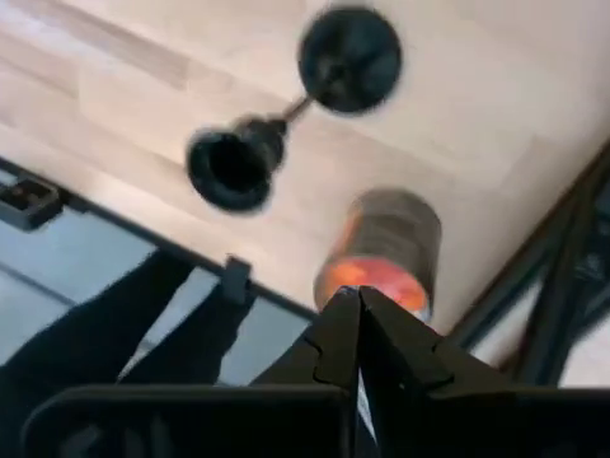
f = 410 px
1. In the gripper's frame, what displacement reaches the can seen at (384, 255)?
32 millimetres to the right / 47 millimetres down / 138 millimetres forward.
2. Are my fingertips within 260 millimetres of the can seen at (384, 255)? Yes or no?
Yes.
